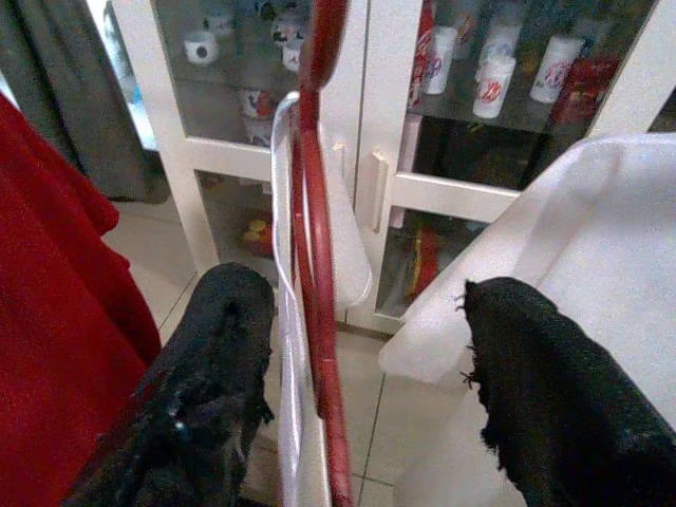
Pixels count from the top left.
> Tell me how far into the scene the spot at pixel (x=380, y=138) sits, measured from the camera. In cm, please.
63.5 centimetres
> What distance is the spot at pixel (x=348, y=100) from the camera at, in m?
0.605 metres
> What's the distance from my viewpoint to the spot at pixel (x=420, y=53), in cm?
56.4 centimetres
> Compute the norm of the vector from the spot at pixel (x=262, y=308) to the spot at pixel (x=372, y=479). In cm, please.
86.6 centimetres
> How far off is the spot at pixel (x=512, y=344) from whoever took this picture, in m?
0.082 metres
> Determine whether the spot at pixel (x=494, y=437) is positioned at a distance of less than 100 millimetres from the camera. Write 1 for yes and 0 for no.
1
